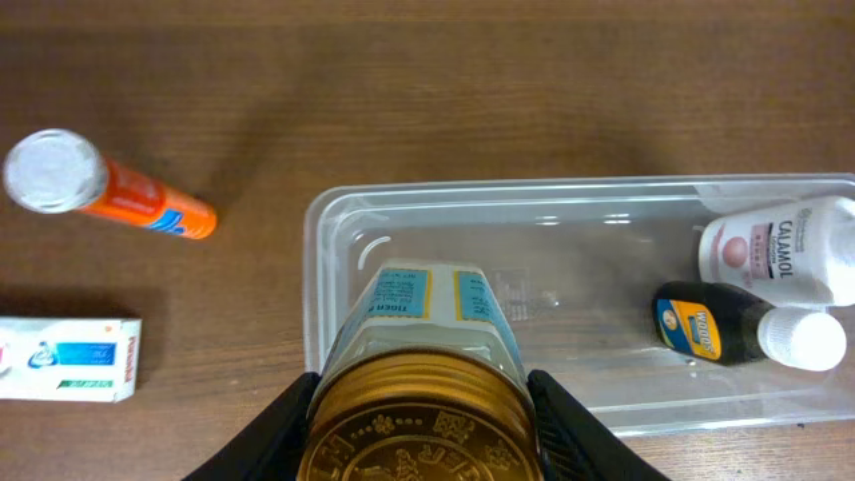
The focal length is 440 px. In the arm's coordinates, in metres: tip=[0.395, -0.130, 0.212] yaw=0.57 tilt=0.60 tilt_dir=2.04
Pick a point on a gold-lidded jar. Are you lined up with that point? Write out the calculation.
Gold-lidded jar: at (422, 416)
Spot straight below the gripper: (424, 394)
Error right in the image ≈ -0.002 m
Error up in the image ≈ 0.002 m
Image right, in the arm's axes = (cos(yaw), sin(yaw)) = (cos(0.57), sin(0.57)) = (0.842, 0.540)
Image up, in the arm's axes = (-sin(yaw), cos(yaw)) = (-0.540, 0.842)
Move = error right * image right + error up * image up = -0.002 * (0.842, 0.540) + 0.002 * (-0.540, 0.842) = (-0.003, 0.001) m
Goal = tip + move = (0.395, -0.130) + (-0.003, 0.001) = (0.392, -0.129) m
Distance to move = sqrt((-0.003)^2 + 0.001^2) = 0.003 m
Lined up (within 0.02 m)? 0.003 < 0.02, so yes
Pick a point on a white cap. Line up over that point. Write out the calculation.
White cap: at (799, 333)
Spot straight below the gripper: (424, 394)
Error right in the image ≈ 0.194 m
Error up in the image ≈ 0.006 m
Image right, in the arm's axes = (cos(yaw), sin(yaw)) = (cos(0.57), sin(0.57)) = (0.842, 0.540)
Image up, in the arm's axes = (-sin(yaw), cos(yaw)) = (-0.540, 0.842)
Move = error right * image right + error up * image up = 0.194 * (0.842, 0.540) + 0.006 * (-0.540, 0.842) = (0.160, 0.110) m
Goal = tip + move = (0.395, -0.130) + (0.160, 0.110) = (0.555, -0.020) m
Distance to move = sqrt(0.160^2 + 0.110^2) = 0.194 m
Lined up before moving (within 0.02 m)? 0.194 >= 0.02, so no
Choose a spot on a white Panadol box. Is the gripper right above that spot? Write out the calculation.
White Panadol box: at (67, 356)
Spot straight below the gripper: (424, 394)
Error right in the image ≈ -0.212 m
Error up in the image ≈ -0.015 m, ignoring height (the point only appears above the landing spot because of the viewpoint)
Image right, in the arm's axes = (cos(yaw), sin(yaw)) = (cos(0.57), sin(0.57)) = (0.842, 0.540)
Image up, in the arm's axes = (-sin(yaw), cos(yaw)) = (-0.540, 0.842)
Move = error right * image right + error up * image up = -0.212 * (0.842, 0.540) + (-0.015) * (-0.540, 0.842) = (-0.170, -0.127) m
Goal = tip + move = (0.395, -0.130) + (-0.170, -0.127) = (0.225, -0.257) m
Distance to move = sqrt((-0.170)^2 + (-0.127)^2) = 0.212 m
Lined up (within 0.02 m)? 0.212 >= 0.02, so no
